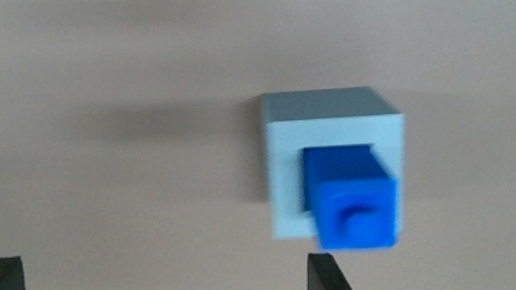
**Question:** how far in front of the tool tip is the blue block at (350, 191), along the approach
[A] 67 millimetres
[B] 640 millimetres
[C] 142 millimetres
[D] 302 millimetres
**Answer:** [C] 142 millimetres

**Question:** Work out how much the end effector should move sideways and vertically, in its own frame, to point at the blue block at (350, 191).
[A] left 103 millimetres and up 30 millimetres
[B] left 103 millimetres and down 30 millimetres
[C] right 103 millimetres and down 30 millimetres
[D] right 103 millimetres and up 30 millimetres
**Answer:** [C] right 103 millimetres and down 30 millimetres

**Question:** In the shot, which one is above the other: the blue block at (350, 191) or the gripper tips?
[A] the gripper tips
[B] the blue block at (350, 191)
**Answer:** [B] the blue block at (350, 191)

